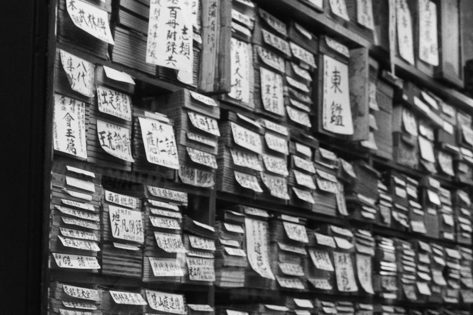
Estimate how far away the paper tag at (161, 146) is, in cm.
241.0
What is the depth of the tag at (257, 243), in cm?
276.0
